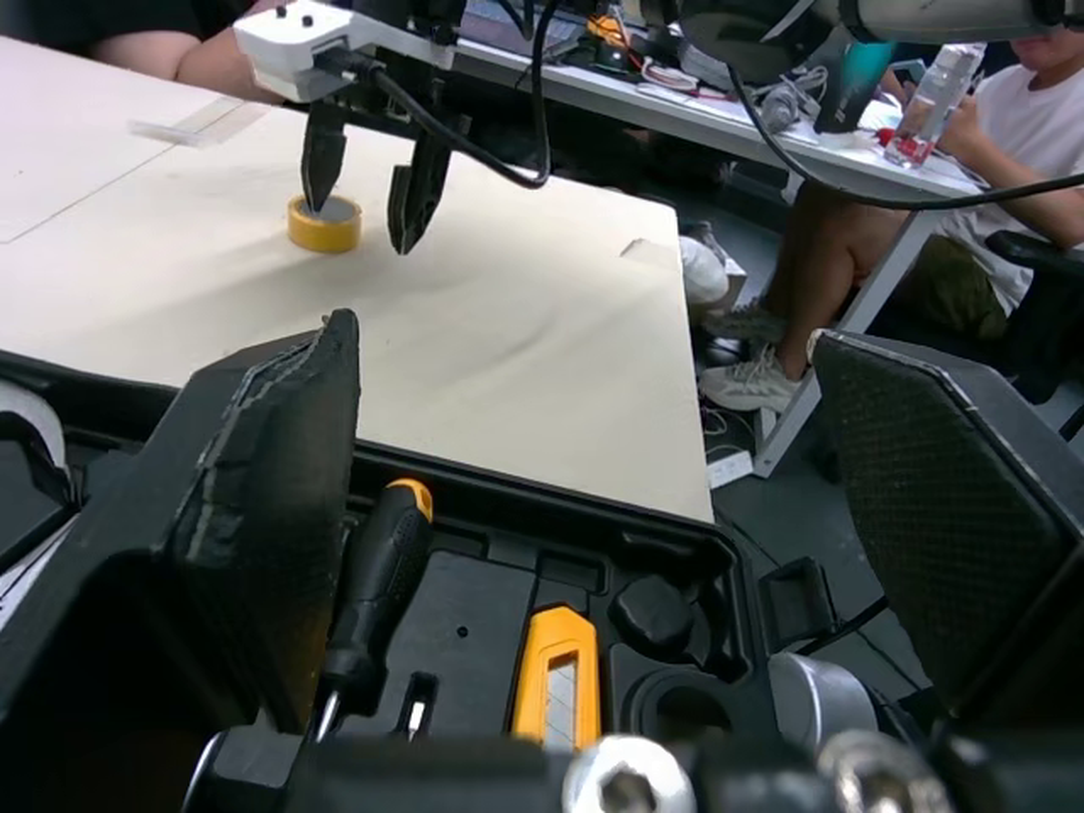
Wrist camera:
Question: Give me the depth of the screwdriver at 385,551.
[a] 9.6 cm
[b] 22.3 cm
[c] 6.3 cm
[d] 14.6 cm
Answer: [b]

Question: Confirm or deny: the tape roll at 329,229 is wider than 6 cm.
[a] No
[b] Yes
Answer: [a]

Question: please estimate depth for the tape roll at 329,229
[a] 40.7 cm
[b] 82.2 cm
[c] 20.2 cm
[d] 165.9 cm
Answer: [a]

